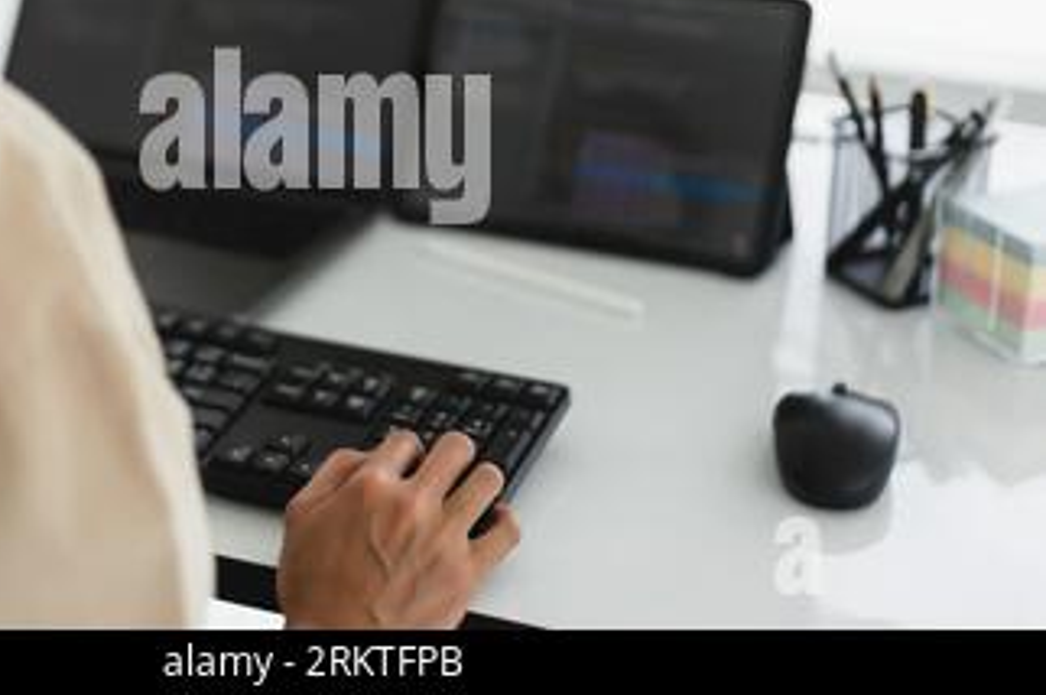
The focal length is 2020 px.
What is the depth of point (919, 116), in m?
1.359
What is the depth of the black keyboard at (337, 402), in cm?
116.2
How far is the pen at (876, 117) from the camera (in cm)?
137.1
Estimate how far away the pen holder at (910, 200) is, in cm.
137.1
